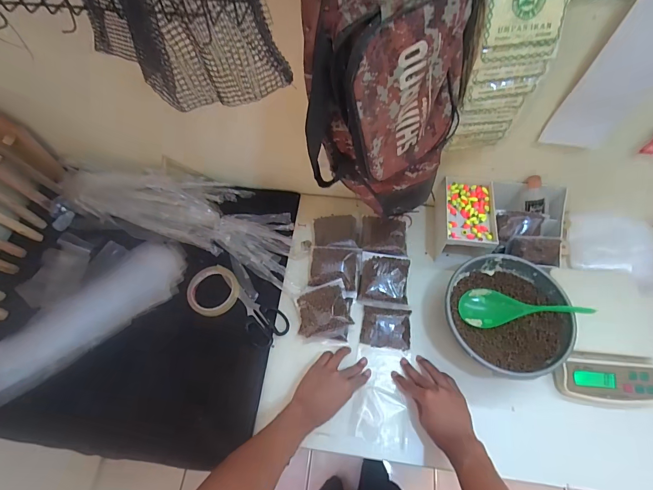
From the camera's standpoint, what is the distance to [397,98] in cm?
38.6

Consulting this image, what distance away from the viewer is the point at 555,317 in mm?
590

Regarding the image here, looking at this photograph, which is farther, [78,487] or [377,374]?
[78,487]

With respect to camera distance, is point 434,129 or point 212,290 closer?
point 434,129

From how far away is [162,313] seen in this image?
26.74 inches

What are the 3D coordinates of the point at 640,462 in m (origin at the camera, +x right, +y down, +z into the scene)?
(0.484, 0.335, 0.557)

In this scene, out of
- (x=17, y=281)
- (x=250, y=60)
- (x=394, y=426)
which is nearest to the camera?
(x=250, y=60)

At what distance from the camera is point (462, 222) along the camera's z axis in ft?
2.211

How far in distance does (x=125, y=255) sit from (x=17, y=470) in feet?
2.037

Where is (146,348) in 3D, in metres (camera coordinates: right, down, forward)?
(-0.325, 0.186, 0.652)

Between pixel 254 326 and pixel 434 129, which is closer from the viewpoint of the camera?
pixel 434 129

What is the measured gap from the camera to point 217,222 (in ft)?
2.359

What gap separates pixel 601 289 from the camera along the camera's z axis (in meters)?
0.672

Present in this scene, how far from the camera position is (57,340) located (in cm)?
65.4

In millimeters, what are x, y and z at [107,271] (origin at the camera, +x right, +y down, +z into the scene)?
(-432, 52, 714)

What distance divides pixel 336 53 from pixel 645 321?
699mm

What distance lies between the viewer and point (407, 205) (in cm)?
64.9

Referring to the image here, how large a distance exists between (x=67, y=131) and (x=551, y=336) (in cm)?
98.7

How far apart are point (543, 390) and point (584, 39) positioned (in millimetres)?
523

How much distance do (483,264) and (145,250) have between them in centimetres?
65.3

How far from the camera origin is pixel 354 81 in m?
0.351

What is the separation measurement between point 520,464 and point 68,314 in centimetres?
83.2

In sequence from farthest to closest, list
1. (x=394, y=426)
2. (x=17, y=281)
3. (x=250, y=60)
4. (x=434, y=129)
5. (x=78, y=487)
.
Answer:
(x=78, y=487) > (x=17, y=281) > (x=394, y=426) > (x=434, y=129) > (x=250, y=60)
